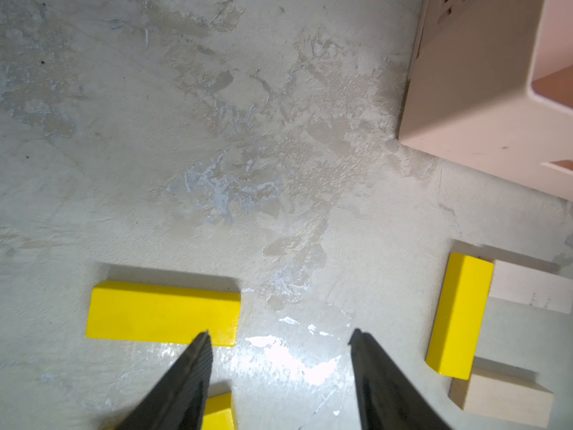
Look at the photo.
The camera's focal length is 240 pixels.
Input: How far away does point (124, 303) sit from the point where this was shot?
Output: It's 15.2 centimetres away.
Input: Point (383, 343) or point (86, 84): which one is farther away from the camera?
Output: Point (383, 343) lies farther out.
Input: Depth difference? point (410, 62) vs. point (162, 282).
Output: I'd say 2.6 centimetres.
Input: How far off is point (329, 237) from whoever took this picture?
Output: The camera is 18.8 centimetres from point (329, 237).
Input: What's the z-distance of point (27, 351) from the camera?
Output: Depth: 15.8 centimetres.
Input: What's the length of the vector from point (329, 237) to point (162, 282)?
Output: 12.4 centimetres
